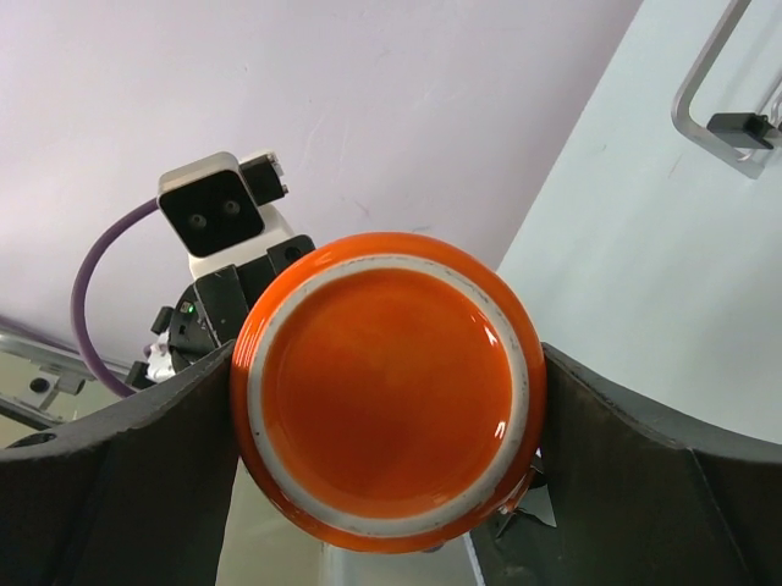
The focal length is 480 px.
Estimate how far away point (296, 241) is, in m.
0.239
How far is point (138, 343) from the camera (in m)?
0.759
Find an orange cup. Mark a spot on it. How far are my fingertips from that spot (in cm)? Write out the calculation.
Where the fingertips would meet: at (386, 341), depth ≈ 14.9 cm
Orange cup: at (389, 371), depth ≈ 12.0 cm
Ahead = object depth - fingertip depth = 12.0 - 14.9 = -2.9 cm
Right of the fingertips ≈ 0.1 cm
Down from the fingertips ≈ 0.4 cm
Distance = √(ahead² + right² + down²) = √((-2.9)² + 0.1² + 0.4²) = 2.9 cm
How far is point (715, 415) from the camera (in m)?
0.321
